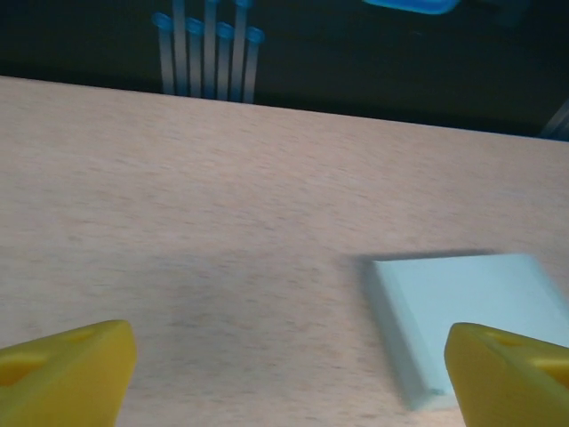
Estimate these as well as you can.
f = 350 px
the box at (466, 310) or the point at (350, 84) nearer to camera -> The box at (466, 310) is closer.
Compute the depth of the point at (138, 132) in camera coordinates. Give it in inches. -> About 15.9 inches from the camera.
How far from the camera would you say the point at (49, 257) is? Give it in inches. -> Somewhere near 11.0 inches.
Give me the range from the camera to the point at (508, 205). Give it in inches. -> The depth is 16.8 inches.
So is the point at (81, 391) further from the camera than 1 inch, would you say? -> Yes
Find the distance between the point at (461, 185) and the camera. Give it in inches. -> 17.2 inches, roughly.
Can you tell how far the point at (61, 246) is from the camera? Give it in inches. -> The depth is 11.3 inches.
